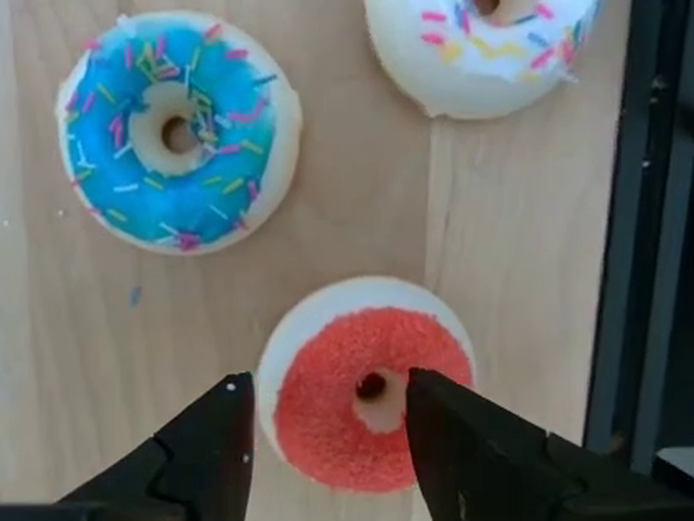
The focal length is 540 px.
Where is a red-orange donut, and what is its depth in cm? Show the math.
Location: (304, 421)
Edge pixels: (304, 473), (417, 286)
Apparent size = sqrt((417 - 304)**2 + (473 - 286)**2) = 218 px
True size ~ 5.1 cm
Depth = focal length * true size / apparent size = 540 * 5.1 / 218 = 12.6 cm
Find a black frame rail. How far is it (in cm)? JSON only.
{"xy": [651, 236], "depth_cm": 13.3}
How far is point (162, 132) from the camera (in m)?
0.114
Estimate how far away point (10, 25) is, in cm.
11.7
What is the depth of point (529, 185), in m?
0.127
